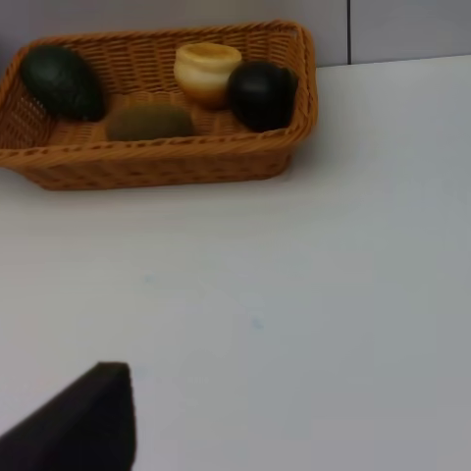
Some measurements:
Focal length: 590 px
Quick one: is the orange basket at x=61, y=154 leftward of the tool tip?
yes
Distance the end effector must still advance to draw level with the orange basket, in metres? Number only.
0.381
